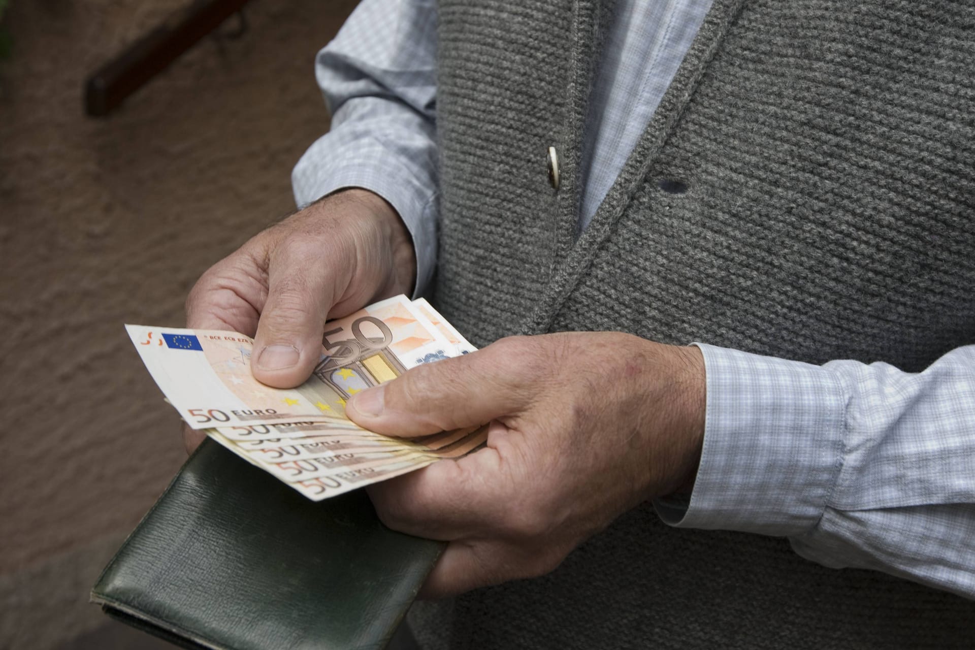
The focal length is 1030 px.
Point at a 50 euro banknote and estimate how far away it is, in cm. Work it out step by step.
Position in the image: (328, 389)
Edges: (158, 383), (453, 345)
Apparent span = √((453 − 158)² + (383 − 345)²) = 297 px
Physical span ≈ 12.7 cm
Depth = focal length × physical span / apparent span = 1030 × 12.7 / 297 = 44.0 cm
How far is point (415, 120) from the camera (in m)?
0.598
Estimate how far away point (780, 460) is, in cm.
41.1
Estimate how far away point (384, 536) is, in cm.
40.0
